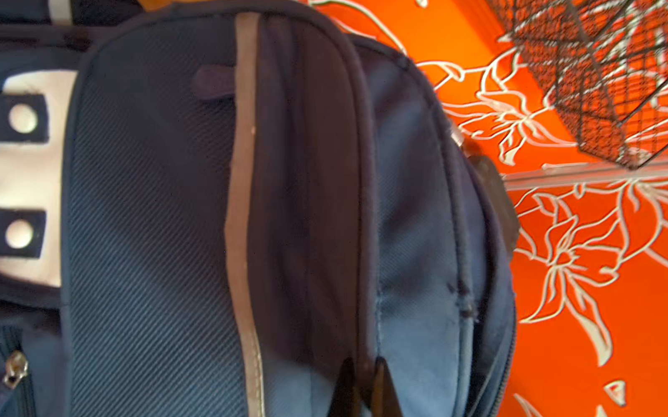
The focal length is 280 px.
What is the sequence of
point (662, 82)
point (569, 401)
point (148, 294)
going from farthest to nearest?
point (569, 401), point (662, 82), point (148, 294)

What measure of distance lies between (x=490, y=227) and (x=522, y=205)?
775 millimetres

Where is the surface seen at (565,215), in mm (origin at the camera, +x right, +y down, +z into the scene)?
(586, 17, 650)

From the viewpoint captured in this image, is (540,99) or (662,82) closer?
(662,82)

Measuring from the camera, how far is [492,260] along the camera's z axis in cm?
11.8

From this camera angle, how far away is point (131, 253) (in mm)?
137

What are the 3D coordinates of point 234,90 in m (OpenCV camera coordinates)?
(-0.041, -0.047, 0.126)

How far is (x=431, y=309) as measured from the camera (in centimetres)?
10.4

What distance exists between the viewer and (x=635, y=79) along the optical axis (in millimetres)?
372

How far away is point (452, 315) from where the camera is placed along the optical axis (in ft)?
0.35

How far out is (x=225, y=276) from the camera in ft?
0.41

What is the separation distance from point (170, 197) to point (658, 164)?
0.86 m

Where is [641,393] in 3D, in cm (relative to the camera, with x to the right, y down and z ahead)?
(58.8, 33.3, 47.1)

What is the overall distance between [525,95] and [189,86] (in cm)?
55.1

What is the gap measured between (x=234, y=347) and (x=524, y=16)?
0.46 meters

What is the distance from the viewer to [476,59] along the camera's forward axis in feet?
1.44

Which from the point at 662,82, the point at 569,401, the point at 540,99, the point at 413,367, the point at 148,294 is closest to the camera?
the point at 413,367

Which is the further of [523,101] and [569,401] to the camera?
[569,401]

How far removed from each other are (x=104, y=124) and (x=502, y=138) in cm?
68.7

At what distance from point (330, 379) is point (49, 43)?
205mm

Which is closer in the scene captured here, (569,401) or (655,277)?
(655,277)

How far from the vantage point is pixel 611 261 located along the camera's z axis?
0.56 metres

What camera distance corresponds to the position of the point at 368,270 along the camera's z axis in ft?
0.29
